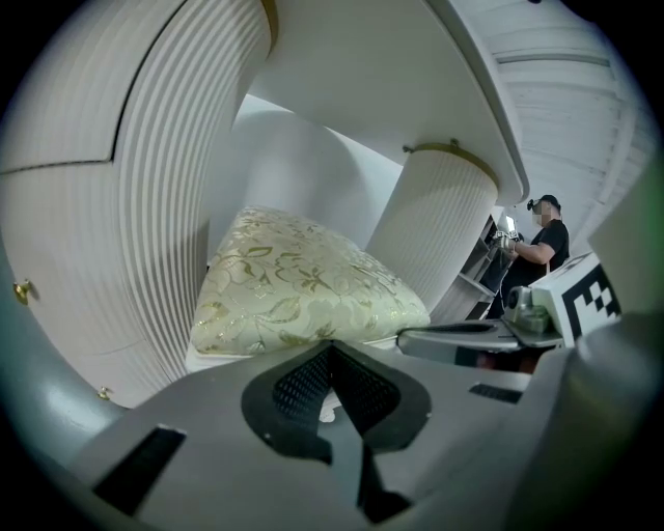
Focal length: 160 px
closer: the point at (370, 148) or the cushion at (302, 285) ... the cushion at (302, 285)
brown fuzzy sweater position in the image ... not in the image
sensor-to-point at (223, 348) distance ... 8.0 cm
